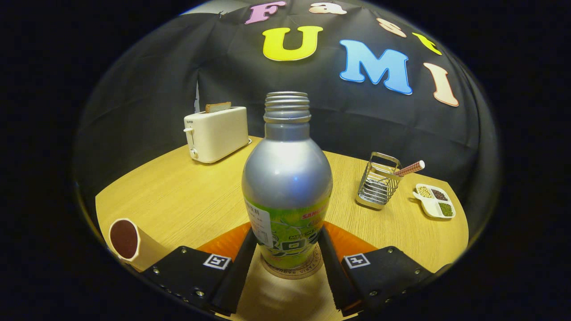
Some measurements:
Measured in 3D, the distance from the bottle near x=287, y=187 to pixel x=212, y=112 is 49 cm.
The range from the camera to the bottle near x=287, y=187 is 8 cm.
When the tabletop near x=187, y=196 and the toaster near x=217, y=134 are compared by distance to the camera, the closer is the tabletop.
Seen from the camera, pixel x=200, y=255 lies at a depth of 6 cm.
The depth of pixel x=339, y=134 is 58 cm.
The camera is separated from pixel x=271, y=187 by 8 cm.
